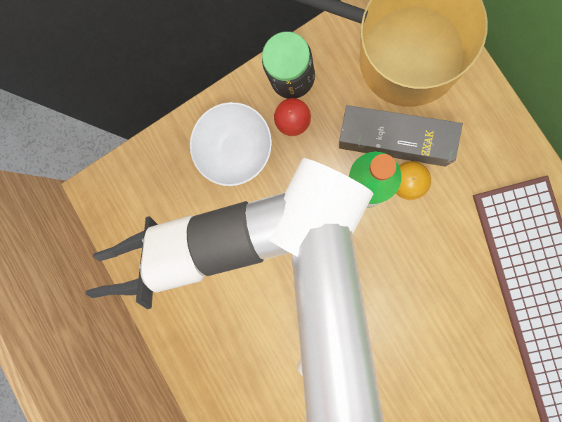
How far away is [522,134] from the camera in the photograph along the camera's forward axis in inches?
29.74

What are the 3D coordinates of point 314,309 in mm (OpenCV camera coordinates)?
(30, 87, 367)

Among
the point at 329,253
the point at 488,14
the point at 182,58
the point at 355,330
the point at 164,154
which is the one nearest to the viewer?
the point at 355,330

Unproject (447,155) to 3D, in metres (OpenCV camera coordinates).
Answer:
(0.285, -0.095, 0.704)

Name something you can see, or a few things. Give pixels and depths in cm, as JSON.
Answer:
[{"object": "bottle", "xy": [377, 176], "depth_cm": 49.4}, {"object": "pot", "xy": [414, 44], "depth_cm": 78.4}, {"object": "jar", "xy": [289, 65], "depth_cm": 70.6}, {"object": "bowl", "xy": [230, 144], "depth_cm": 82.8}]

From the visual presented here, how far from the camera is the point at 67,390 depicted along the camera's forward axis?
602 mm

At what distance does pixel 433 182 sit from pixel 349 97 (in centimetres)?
22.8

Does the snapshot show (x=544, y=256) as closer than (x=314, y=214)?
No

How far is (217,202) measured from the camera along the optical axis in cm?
83.2

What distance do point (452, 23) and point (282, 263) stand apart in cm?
55.7

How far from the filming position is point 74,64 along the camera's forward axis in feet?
3.161

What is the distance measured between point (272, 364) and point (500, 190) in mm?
537

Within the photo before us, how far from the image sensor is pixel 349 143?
72.9 cm

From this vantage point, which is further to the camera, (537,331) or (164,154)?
(164,154)

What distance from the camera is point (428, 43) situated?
78.0 centimetres

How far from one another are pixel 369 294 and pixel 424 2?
555 mm

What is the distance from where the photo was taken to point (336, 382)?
0.335 metres

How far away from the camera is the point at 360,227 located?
79.1 cm
